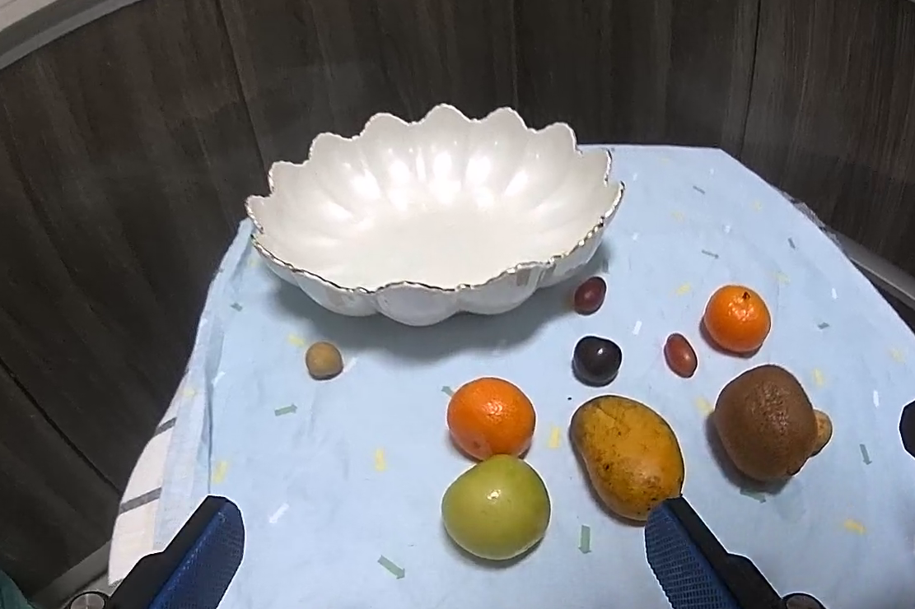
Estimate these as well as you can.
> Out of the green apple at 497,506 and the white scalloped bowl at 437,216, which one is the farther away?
The white scalloped bowl.
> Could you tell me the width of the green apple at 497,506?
5 cm.
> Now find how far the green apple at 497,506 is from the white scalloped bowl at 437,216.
30 cm.
